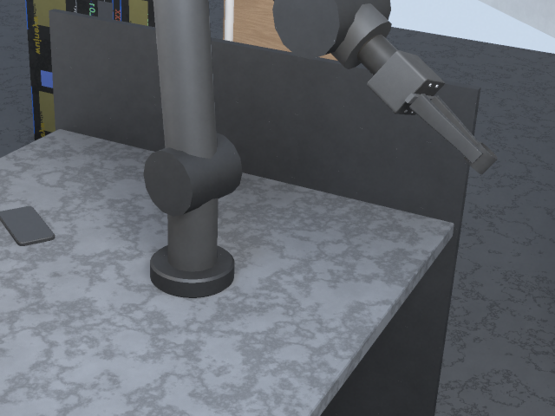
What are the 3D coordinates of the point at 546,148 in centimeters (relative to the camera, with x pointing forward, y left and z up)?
(411.6, -113.1, 24.9)

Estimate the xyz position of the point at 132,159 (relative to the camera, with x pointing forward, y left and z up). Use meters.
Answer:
(2.119, 0.314, 0.106)

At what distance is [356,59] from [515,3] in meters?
5.09

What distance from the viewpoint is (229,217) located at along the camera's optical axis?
188.4 centimetres

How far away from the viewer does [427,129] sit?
1.85 m

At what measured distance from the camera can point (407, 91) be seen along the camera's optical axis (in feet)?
3.98

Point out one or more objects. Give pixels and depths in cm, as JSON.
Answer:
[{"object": "phone", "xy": [26, 226], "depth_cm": 179.1}]

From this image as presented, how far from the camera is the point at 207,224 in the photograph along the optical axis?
5.210 feet

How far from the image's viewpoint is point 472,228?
3398 millimetres

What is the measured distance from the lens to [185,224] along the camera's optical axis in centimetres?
157.9

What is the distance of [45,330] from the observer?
1.50 m

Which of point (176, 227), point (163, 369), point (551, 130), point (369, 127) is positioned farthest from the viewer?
point (551, 130)

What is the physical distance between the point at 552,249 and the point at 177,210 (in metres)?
2.05

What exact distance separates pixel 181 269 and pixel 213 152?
20.7 centimetres

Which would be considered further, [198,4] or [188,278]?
[188,278]

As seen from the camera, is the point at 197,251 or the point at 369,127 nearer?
the point at 197,251

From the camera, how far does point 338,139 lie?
1948 mm

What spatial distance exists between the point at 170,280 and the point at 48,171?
1.875 ft
